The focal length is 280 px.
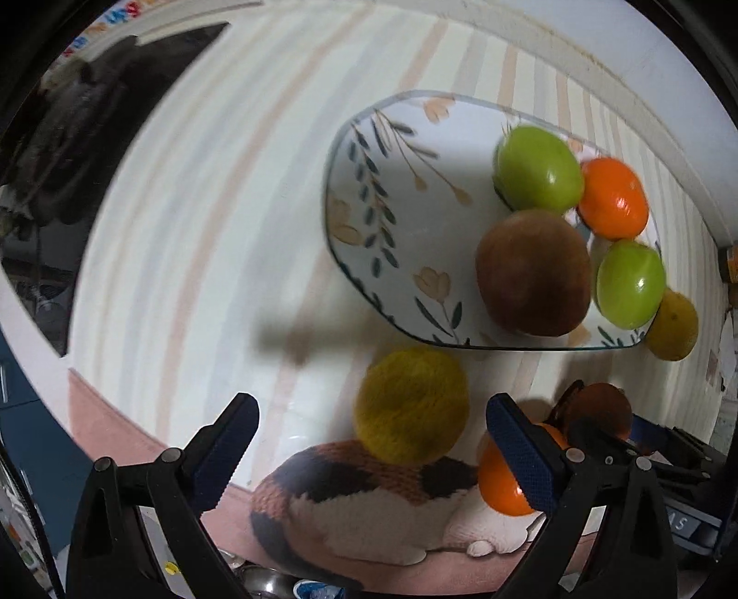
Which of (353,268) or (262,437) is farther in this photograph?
(262,437)

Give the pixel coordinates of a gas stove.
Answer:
(69, 138)

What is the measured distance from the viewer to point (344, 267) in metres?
0.133

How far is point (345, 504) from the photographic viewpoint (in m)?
0.159

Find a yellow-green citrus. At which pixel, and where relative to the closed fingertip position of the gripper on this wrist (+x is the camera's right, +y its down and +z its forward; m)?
[411,406], offset (0.016, 0.002, -0.024)

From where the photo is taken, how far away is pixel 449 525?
16.1 cm

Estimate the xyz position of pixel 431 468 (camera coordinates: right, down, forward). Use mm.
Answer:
(39, 101, 161)

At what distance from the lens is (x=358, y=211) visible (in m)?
0.146

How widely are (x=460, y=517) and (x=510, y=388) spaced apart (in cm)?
10.4

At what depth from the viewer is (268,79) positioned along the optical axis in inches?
6.37

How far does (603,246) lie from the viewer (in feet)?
0.533

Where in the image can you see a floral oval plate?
(392, 240)

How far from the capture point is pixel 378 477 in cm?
16.0

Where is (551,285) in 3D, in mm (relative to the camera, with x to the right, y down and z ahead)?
(74, -11, 99)

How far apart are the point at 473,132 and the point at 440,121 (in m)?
0.024

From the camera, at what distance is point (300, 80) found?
0.163 m

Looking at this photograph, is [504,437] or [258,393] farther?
[258,393]

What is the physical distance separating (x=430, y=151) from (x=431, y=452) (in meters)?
0.170

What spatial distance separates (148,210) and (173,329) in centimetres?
9.7

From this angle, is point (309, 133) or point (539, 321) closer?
point (539, 321)
